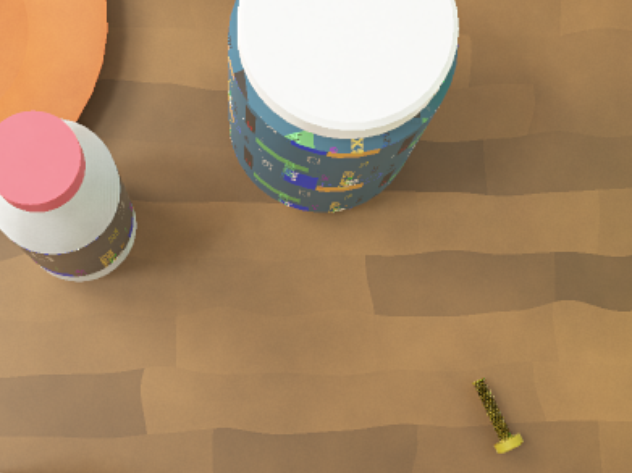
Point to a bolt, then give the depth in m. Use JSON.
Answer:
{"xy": [497, 420], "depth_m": 0.486}

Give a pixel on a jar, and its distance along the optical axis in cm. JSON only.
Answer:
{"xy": [337, 62], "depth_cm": 38.0}

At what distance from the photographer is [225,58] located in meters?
0.512

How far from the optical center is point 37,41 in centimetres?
50.1

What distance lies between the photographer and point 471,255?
0.505 metres

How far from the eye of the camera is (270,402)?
0.489m

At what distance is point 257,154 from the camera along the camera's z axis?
17.55 inches

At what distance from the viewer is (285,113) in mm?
383

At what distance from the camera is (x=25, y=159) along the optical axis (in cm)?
37.6

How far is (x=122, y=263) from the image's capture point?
494 mm

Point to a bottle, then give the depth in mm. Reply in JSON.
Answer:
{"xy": [57, 196], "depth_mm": 375}
